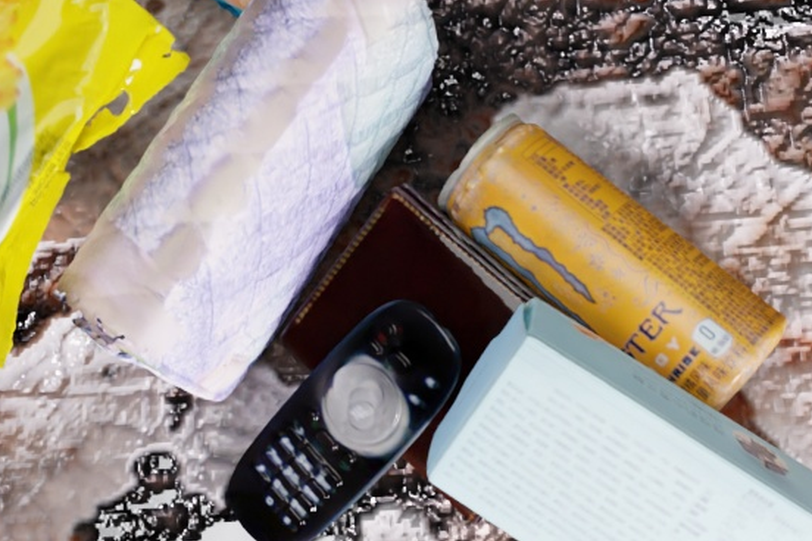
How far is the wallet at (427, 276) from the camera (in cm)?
59.0
